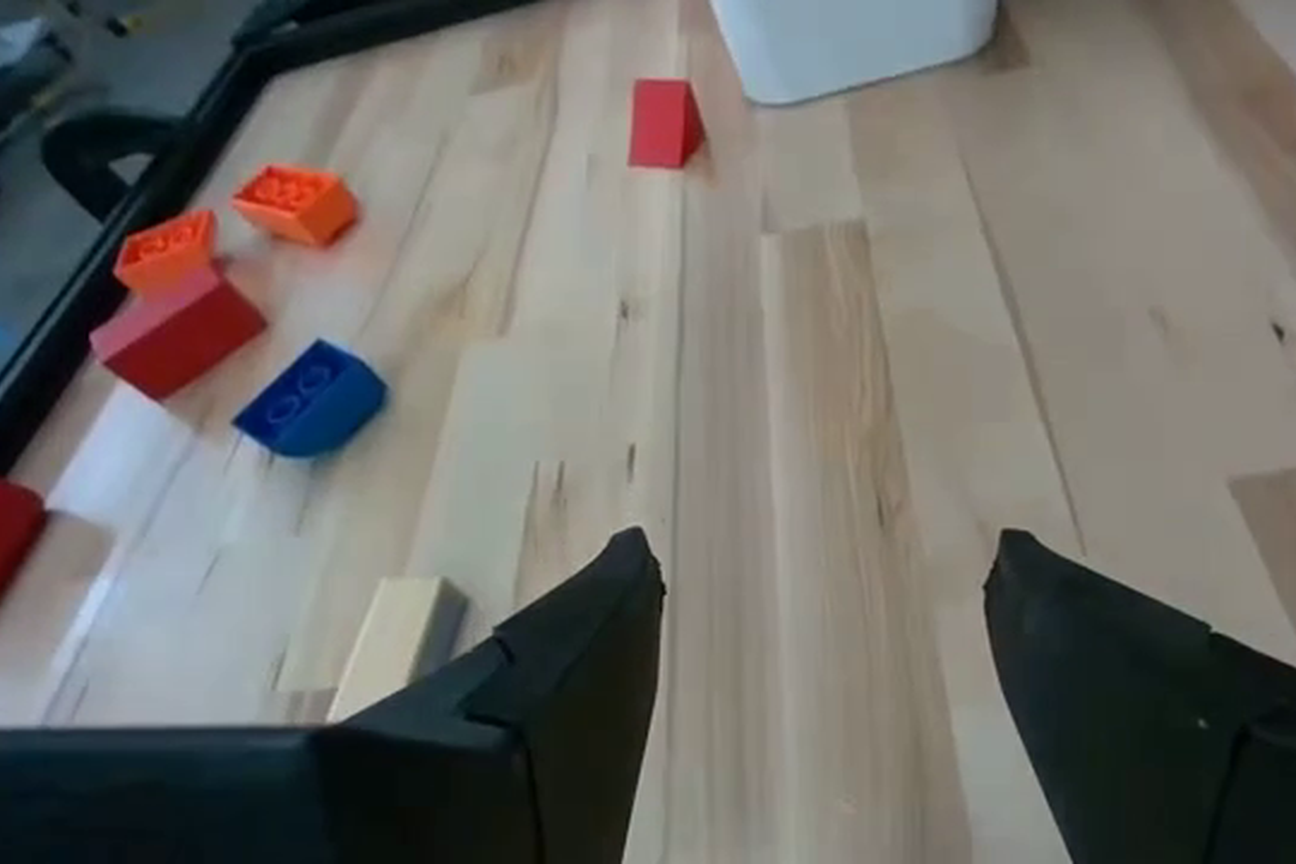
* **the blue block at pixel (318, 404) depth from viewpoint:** 29.8 cm
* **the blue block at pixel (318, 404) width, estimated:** 4.6 cm
